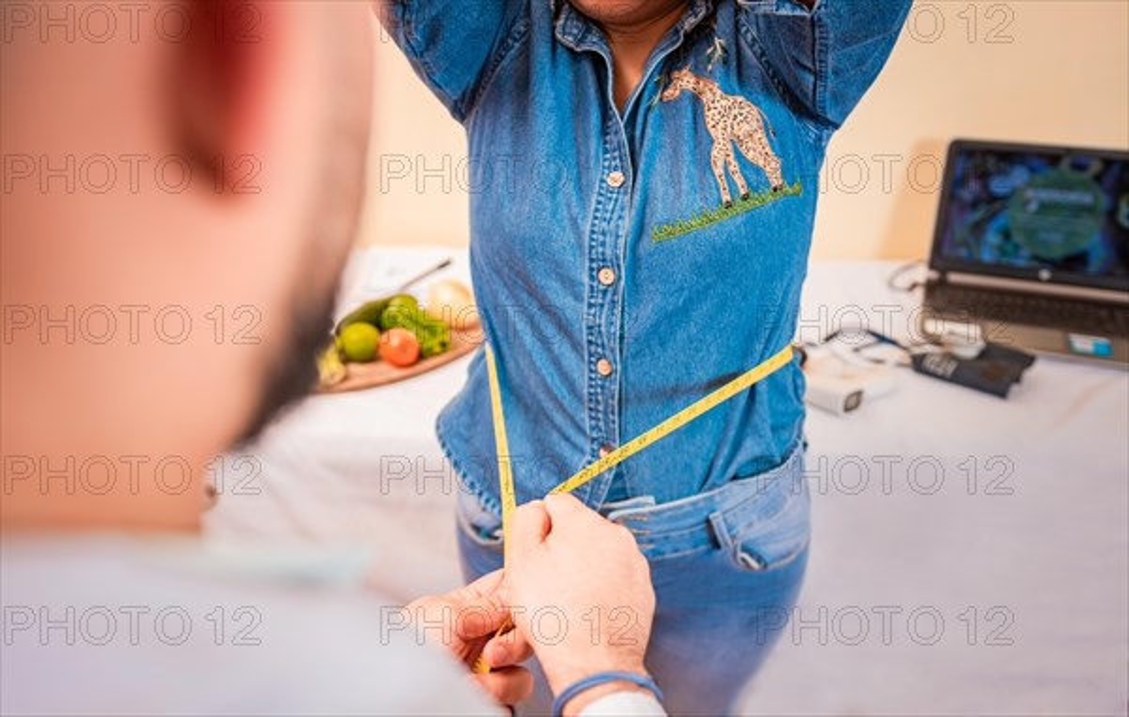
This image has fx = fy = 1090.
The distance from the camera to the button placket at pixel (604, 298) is 1.16 m.
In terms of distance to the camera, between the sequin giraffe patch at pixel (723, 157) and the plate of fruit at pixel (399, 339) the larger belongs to the plate of fruit.
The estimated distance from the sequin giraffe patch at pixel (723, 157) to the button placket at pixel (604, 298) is 0.19 m.
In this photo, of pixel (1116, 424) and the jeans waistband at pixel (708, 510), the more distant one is pixel (1116, 424).
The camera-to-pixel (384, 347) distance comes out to 1.72 m.
